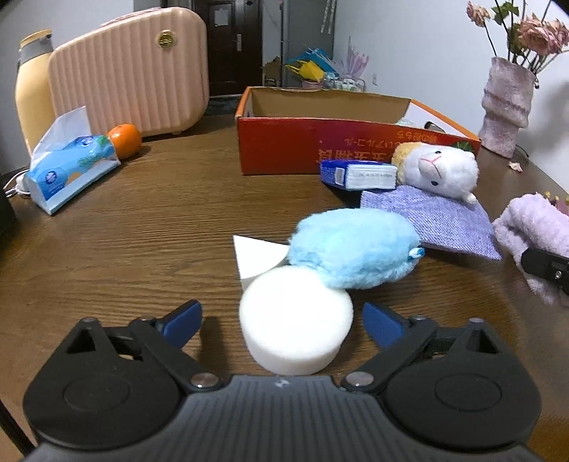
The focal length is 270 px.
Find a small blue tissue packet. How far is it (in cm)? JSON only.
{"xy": [357, 174], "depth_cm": 22.1}
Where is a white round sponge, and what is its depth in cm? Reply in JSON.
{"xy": [297, 320], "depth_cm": 12.5}
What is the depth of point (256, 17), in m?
3.229
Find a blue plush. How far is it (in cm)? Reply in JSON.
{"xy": [354, 247], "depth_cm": 13.6}
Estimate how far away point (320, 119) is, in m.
0.259
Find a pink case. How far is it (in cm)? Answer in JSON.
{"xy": [132, 68], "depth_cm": 31.5}
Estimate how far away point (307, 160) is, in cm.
29.2
